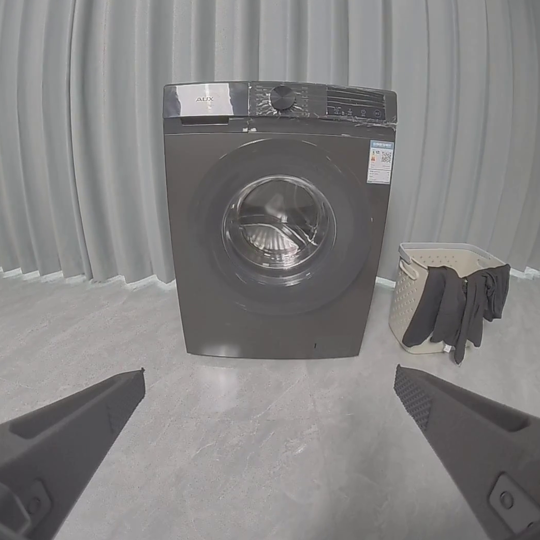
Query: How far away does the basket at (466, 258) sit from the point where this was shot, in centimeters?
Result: I'd say 95.7 centimeters.
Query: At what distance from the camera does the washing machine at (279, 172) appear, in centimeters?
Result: Somewhere near 65.7 centimeters.
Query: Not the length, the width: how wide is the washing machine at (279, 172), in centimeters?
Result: I'd estimate 58.2 centimeters.
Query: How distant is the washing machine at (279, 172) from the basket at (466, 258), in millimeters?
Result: They're about 893 millimeters apart.
